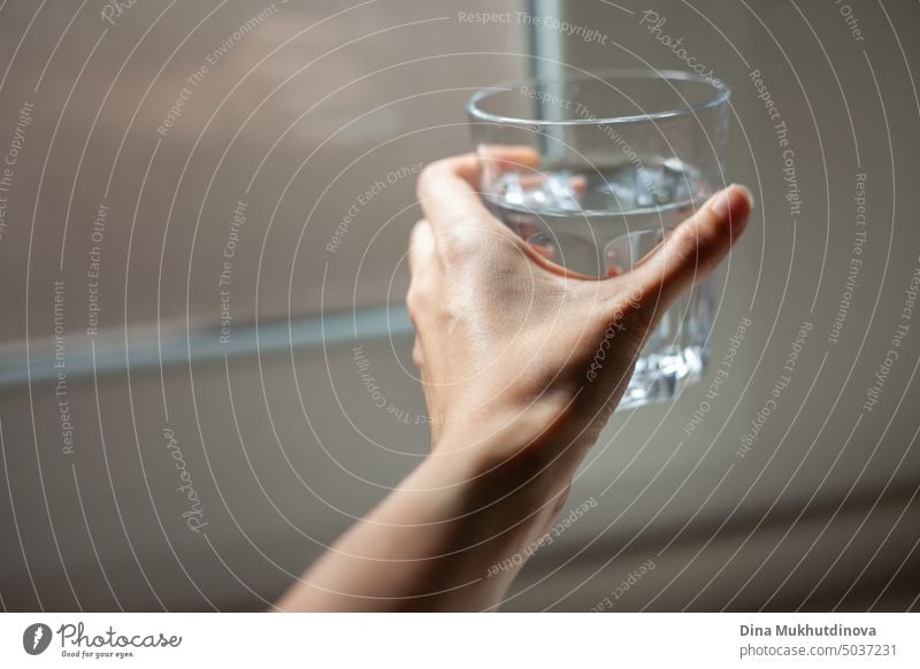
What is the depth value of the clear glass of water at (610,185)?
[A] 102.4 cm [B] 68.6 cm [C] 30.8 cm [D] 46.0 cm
[D] 46.0 cm
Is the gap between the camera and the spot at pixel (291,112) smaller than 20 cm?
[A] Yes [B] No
[B] No
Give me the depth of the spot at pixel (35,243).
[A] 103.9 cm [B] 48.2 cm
[B] 48.2 cm
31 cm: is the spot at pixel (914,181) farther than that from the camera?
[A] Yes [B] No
[A] Yes
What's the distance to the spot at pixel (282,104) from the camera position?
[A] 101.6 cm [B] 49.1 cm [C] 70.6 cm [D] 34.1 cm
[B] 49.1 cm
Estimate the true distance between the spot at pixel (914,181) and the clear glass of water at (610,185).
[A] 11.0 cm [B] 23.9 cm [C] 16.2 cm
[A] 11.0 cm
